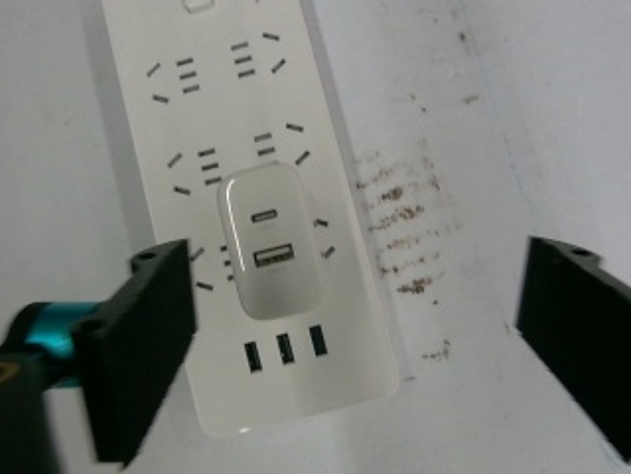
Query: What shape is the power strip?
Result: It is a long rectangle with rounded corners.
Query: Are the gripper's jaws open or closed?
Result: They are open.
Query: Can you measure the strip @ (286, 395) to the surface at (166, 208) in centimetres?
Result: 9.3 cm
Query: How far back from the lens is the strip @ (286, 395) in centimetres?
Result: 17.2 cm
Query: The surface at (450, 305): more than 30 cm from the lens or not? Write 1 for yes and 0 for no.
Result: 0
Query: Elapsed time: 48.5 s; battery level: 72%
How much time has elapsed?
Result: The elapsed time is 48.5 s.
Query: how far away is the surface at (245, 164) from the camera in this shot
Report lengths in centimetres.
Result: 18.1 cm
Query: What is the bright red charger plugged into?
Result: The charger is white, not red; it's on a white power strip.
